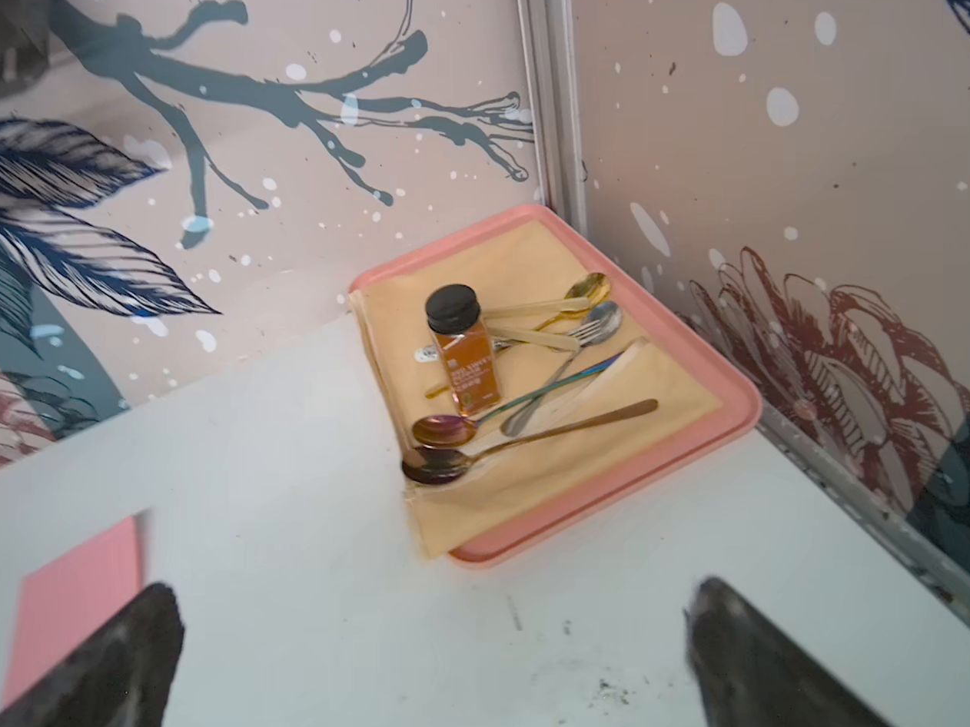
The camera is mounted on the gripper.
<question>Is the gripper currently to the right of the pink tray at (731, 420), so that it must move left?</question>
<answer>No.</answer>
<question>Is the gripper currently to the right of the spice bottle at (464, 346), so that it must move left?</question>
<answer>No.</answer>
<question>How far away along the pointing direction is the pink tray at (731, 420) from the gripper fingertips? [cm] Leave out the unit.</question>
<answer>25.0</answer>
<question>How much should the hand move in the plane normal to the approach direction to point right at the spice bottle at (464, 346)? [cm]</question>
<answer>2.5 to the right, 11.8 down</answer>
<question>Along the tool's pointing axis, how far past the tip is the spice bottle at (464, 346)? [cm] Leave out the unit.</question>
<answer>29.1</answer>
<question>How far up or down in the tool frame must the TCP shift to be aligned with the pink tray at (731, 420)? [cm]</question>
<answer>15.2 down</answer>
